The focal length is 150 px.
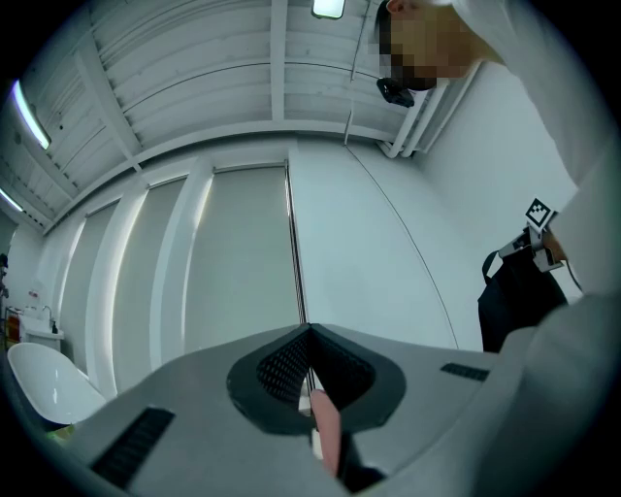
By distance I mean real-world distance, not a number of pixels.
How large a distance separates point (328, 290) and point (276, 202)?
2.771 feet

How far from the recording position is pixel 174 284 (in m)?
0.696

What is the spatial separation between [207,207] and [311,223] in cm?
96.3

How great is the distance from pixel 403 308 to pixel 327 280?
1.496 ft

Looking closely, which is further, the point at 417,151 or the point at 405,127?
the point at 417,151

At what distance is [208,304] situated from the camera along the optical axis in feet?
2.535

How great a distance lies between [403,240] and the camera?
88.7 centimetres

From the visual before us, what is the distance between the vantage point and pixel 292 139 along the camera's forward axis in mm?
1336

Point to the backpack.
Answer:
(520, 292)

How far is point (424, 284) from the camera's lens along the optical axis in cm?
76.0

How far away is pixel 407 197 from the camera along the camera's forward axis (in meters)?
1.095

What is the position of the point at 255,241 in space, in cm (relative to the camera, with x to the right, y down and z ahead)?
(-37.6, -6.0, 99.4)

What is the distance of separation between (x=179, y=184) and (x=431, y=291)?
237.9cm

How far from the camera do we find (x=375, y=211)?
3.183 ft

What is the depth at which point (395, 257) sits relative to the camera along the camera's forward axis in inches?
32.39

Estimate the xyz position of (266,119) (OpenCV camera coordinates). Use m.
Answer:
(-0.414, -1.260, 1.110)

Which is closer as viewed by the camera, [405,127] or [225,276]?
[225,276]

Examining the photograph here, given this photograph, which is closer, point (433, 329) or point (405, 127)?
point (433, 329)
